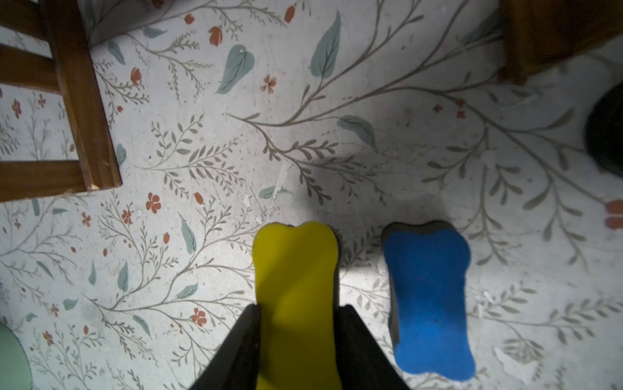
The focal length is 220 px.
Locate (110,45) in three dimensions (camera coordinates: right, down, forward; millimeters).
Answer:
(-154, -110, 176)

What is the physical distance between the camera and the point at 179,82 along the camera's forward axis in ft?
0.525

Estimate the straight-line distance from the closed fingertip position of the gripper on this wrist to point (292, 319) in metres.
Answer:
0.011

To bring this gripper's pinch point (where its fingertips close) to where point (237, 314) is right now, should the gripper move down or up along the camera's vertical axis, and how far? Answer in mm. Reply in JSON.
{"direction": "down", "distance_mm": 38}

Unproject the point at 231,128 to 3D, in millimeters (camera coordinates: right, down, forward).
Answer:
(-49, -40, 152)

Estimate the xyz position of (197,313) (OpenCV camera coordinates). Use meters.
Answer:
(-0.087, 0.095, 0.182)

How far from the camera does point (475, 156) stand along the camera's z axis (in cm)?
11.0

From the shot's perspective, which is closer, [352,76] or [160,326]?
[352,76]

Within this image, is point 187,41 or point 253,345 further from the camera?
point 187,41

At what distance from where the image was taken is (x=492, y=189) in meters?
0.110

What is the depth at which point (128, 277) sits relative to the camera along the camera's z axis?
0.672 feet

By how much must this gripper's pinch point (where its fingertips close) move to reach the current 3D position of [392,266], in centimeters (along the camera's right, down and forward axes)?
(4.5, -1.6, 1.3)

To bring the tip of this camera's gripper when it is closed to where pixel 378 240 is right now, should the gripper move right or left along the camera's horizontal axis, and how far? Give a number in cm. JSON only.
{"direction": "right", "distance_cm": 4.5}

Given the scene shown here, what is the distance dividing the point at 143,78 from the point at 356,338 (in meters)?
0.214

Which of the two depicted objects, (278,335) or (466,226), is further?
(466,226)

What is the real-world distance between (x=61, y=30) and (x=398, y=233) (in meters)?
0.279

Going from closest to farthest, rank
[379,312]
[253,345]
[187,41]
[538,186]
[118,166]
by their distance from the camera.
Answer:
1. [253,345]
2. [538,186]
3. [379,312]
4. [187,41]
5. [118,166]

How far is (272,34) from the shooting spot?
134 mm

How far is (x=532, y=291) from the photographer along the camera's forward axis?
0.359 ft

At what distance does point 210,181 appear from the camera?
16.2 cm

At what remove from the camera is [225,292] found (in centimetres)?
17.0

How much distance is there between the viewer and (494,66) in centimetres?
10.3

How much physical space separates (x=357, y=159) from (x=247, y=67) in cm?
9.0

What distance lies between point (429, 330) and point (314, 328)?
63mm

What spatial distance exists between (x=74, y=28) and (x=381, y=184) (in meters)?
0.264

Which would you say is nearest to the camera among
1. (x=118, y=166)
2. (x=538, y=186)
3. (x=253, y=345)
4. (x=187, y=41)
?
(x=253, y=345)

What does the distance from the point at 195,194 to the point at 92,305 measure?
18.7 centimetres
